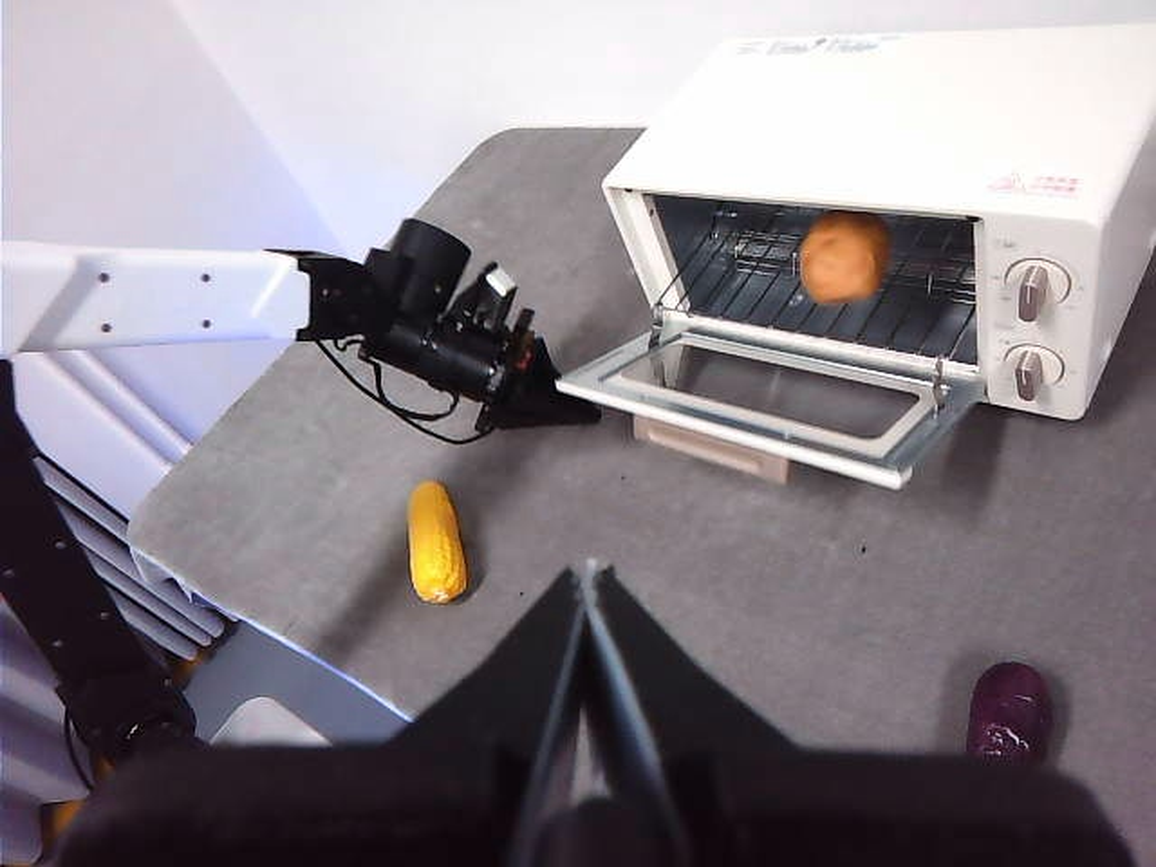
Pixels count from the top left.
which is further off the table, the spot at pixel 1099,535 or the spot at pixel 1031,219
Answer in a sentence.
The spot at pixel 1031,219 is higher.
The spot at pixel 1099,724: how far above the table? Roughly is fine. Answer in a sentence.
Its height is 0 in.
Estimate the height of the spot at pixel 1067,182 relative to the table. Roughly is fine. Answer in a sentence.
Its height is 8 in.
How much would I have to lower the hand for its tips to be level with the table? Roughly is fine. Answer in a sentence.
The tips are 17 in up.
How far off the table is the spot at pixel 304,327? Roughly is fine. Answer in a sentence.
Its height is 10 in.
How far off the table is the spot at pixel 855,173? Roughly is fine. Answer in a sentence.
Its height is 8 in.
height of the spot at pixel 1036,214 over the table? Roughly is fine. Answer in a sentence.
It's 8 in up.
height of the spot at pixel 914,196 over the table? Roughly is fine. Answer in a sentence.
It's 8 in up.
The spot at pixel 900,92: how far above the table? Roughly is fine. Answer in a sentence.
It's 8 in up.
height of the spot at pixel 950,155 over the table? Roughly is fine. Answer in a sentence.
Its height is 8 in.
